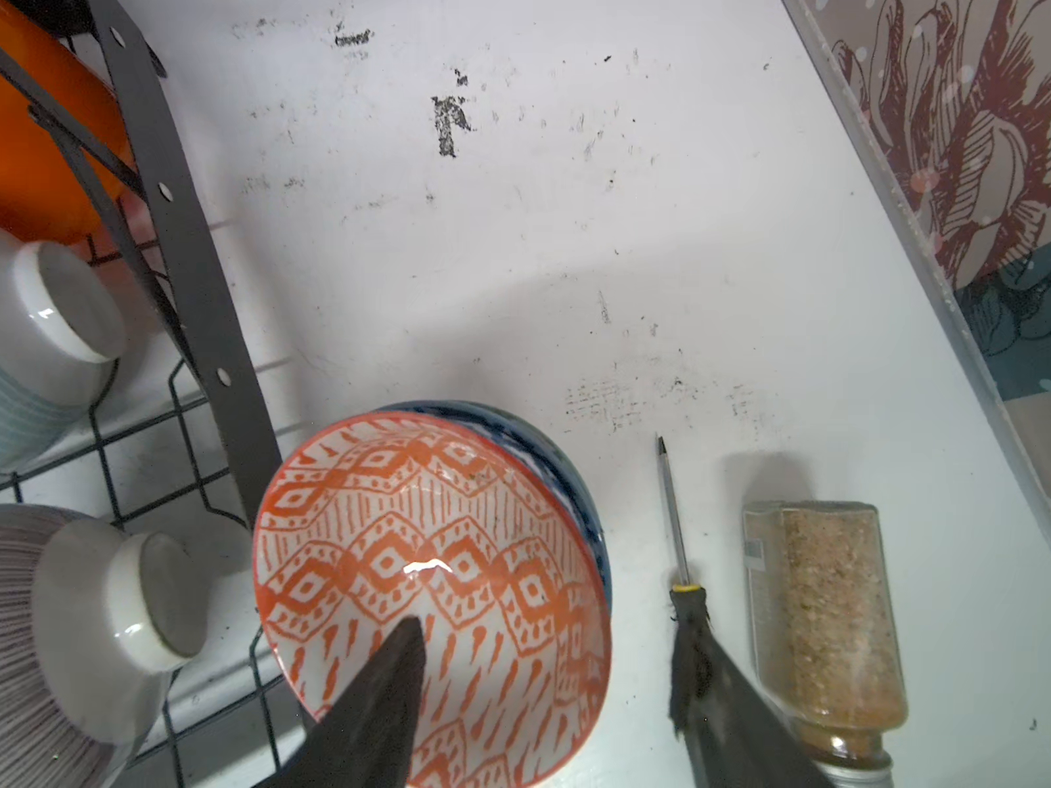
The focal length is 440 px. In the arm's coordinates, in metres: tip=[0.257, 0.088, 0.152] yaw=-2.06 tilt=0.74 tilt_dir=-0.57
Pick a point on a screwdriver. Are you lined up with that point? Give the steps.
Screwdriver: at (674, 519)
Where the gripper would land if lowered straight down: (533, 588)
Gap right in the image ≈ 0.081 m
Gap up in the image ≈ 0.023 m
Image right, in the arm's axes = (cos(yaw), sin(yaw)) = (cos(-2.06), sin(-2.06)) = (-0.470, -0.883)
Image up, in the arm's axes = (-sin(yaw), cos(yaw)) = (0.883, -0.470)
Move = gap right * image right + gap up * image up = 0.081 * (-0.470, -0.883) + 0.023 * (0.883, -0.470) = (-0.018, -0.082) m
Target = tip + move = (0.257, 0.088) + (-0.018, -0.082) = (0.239, 0.006) m
Length of the move = sqrt((-0.018)^2 + (-0.082)^2) = 0.084 m
Lined up (within 0.02 m)? 0.084 >= 0.02, so no
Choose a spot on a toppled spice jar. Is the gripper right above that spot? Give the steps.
Toppled spice jar: at (824, 614)
Where the gripper would land if lowered straight down: (533, 588)
Gap right in the image ≈ 0.128 m
Gap up in the image ≈ -0.016 m
Image right, in the arm's axes = (cos(yaw), sin(yaw)) = (cos(-2.06), sin(-2.06)) = (-0.470, -0.883)
Image up, in the arm's axes = (-sin(yaw), cos(yaw)) = (0.883, -0.470)
Move = gap right * image right + gap up * image up = 0.128 * (-0.470, -0.883) + (-0.016) * (0.883, -0.470) = (-0.074, -0.106) m
Target = tip + move = (0.257, 0.088) + (-0.074, -0.106) = (0.183, -0.018) m
Length of the move = sqrt((-0.074)^2 + (-0.106)^2) = 0.129 m
Lined up (within 0.02 m)? 0.129 >= 0.02, so no
